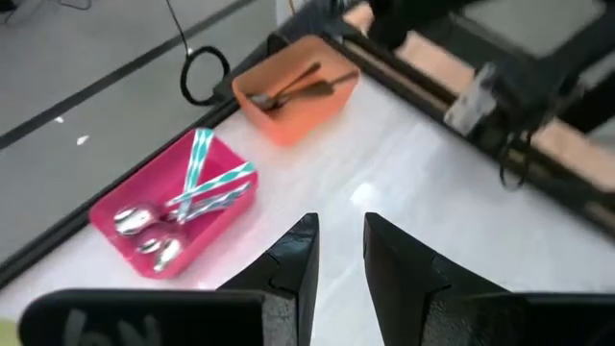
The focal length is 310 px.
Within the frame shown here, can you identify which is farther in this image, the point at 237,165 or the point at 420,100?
the point at 420,100

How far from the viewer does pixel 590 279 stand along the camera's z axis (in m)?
0.46

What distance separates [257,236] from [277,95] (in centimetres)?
25.1

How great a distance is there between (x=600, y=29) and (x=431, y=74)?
273 millimetres

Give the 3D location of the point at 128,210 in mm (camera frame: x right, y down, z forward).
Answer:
(-240, 46, 409)

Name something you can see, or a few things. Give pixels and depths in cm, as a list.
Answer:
- pink bin (173, 208): 43.5 cm
- orange bin (293, 86): 56.6 cm

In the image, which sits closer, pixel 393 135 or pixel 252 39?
pixel 393 135

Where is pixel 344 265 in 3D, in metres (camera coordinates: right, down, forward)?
(0.049, 0.127, 0.440)

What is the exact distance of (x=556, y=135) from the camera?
22.97 inches

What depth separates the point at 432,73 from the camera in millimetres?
630

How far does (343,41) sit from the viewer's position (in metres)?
0.64

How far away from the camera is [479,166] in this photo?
1.753ft

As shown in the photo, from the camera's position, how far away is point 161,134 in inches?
57.97

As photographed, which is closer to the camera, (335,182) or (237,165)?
(237,165)

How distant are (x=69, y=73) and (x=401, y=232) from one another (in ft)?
6.71

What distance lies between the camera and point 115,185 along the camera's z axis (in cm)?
45.1

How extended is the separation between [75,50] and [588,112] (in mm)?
2210

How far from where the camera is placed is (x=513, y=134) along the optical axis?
50.7cm
